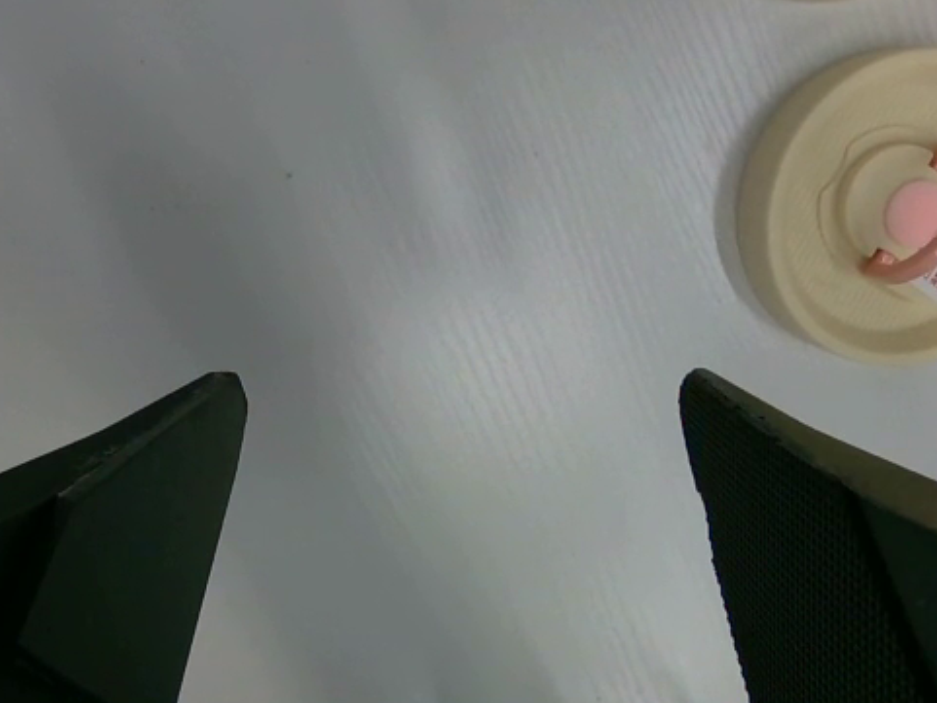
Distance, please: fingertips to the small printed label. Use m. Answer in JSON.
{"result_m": 0.221}
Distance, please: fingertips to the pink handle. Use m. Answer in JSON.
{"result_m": 0.199}
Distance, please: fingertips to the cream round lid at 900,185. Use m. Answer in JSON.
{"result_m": 0.207}
